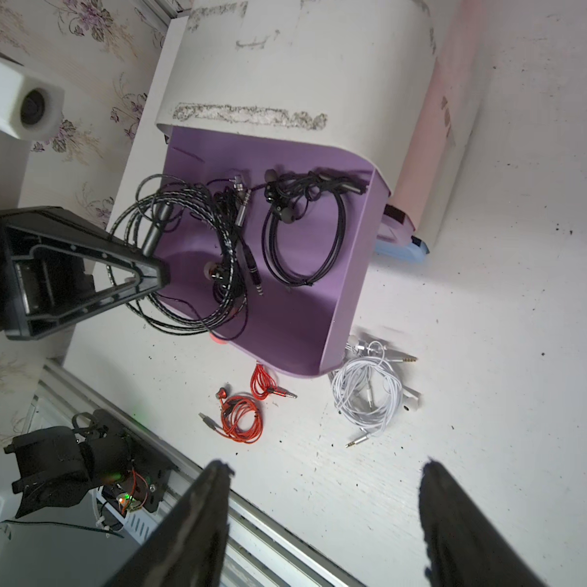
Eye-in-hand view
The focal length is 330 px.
Q1. Euclidean distance, fingertips → the open purple plastic drawer at (348, 284) in meters? Digits only.
A1. 0.122

